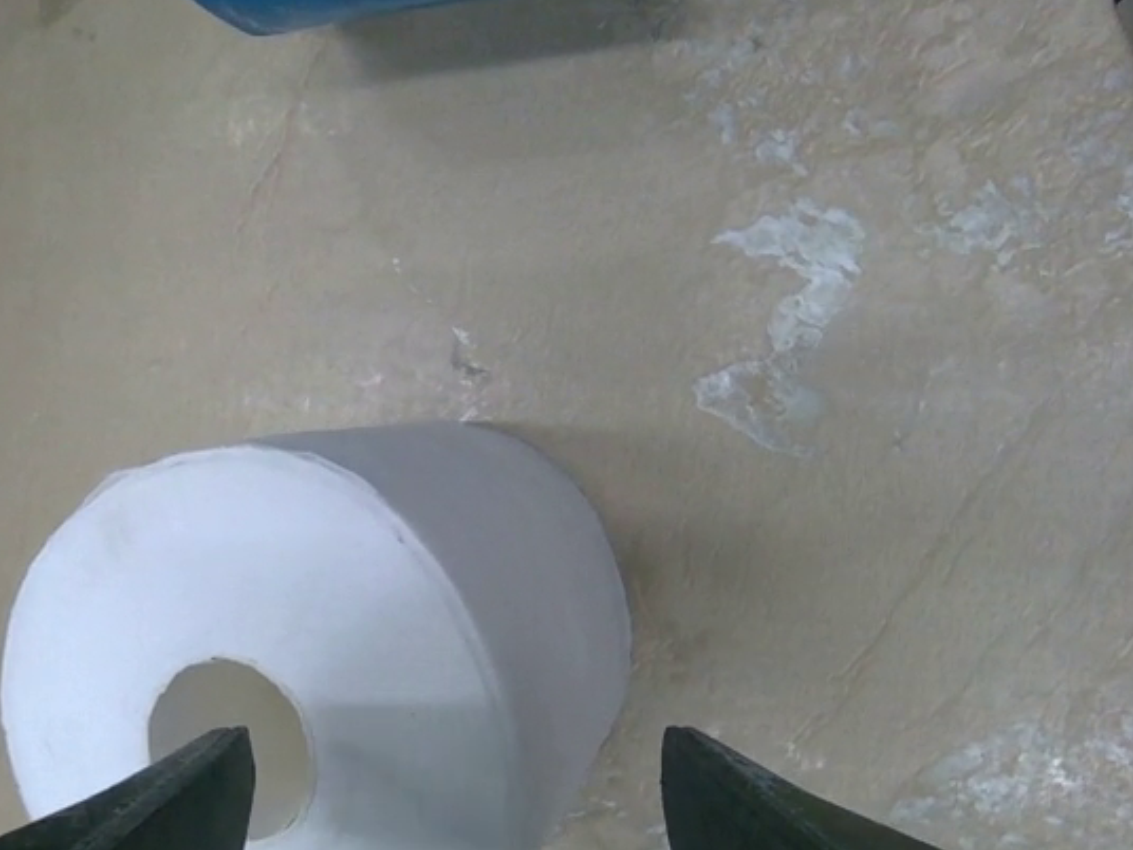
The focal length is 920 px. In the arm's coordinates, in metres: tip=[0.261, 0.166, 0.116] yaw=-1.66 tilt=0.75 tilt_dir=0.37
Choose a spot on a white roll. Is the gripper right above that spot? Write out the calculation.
White roll: pixel (364, 582)
Going straight down, the gripper lands at: (460, 729)
Offset right in the picture ≈ -0.016 m
Offset up in the picture ≈ 0.024 m
Picture right, in the arm's axes = (cos(yaw), sin(yaw)) = (cos(-1.66), sin(-1.66)) = (-0.089, -0.996)
Picture up, in the arm's axes = (-sin(yaw), cos(yaw)) = (0.996, -0.089)
Move = offset right × picture right + offset up × picture up = -0.016 × (-0.089, -0.996) + 0.024 × (0.996, -0.089) = (0.025, 0.014) m
Target = tip + move = (0.261, 0.166) + (0.025, 0.014) = (0.286, 0.180) m
Distance to move = √(0.025² + 0.014²) = 0.029 m
Lined up (within 0.02 m)? 0.029 ≥ 0.02, so no
